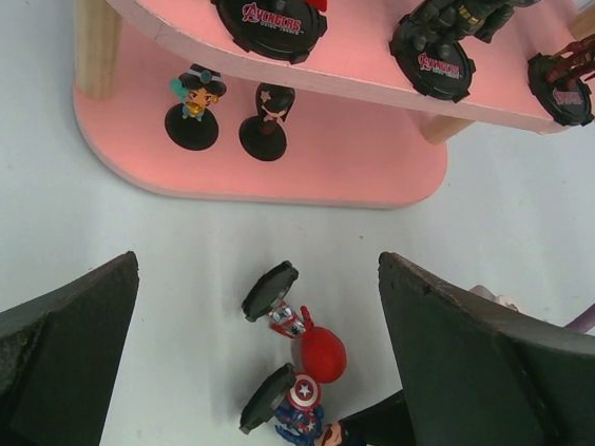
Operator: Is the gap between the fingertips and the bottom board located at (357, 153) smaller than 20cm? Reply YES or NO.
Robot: NO
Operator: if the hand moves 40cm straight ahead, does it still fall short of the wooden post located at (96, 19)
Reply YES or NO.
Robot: NO
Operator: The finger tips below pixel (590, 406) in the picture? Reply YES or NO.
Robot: NO
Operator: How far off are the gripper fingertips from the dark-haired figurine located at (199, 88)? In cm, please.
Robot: 20.7cm
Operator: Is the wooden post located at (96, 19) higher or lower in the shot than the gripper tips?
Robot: higher
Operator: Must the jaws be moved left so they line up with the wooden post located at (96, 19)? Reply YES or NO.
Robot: YES
